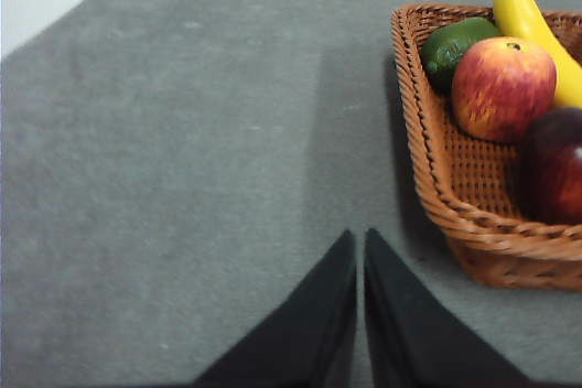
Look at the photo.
Query: Does the plum seen at column 573, row 164 appear on the left or right relative to the tool tip?
Result: right
Query: Which way is the green fruit seen at column 457, row 47, left or right of the gripper jaws?
Result: right
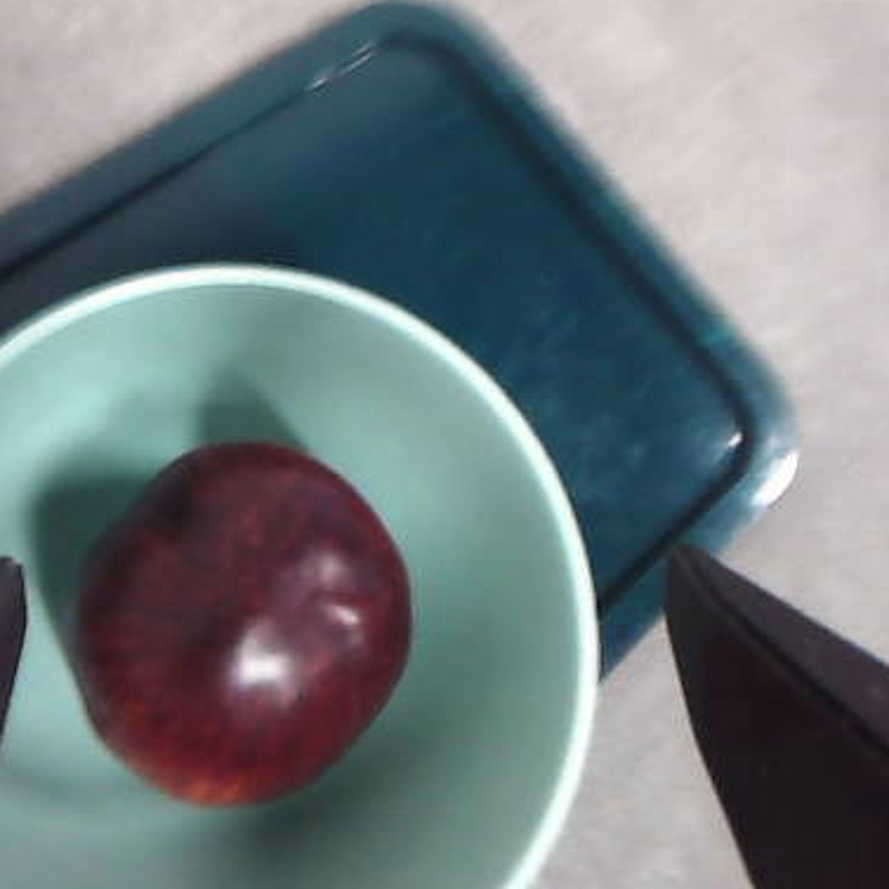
Query: Does the bowl seen at column 484, row 463 appear on the left or right relative to the tool tip?
Result: right
Query: Which way is the plum seen at column 244, row 621, left or right of the gripper jaws?
Result: left
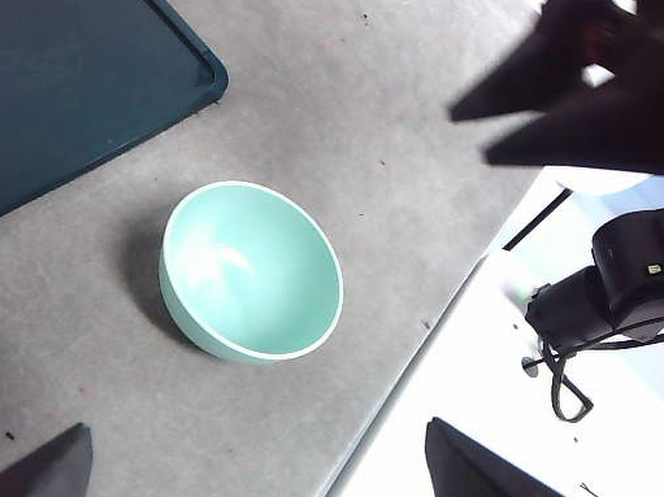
Query: Does the dark flat tray seen at column 31, row 74 appear on the left or right relative to the tool tip?
Result: left
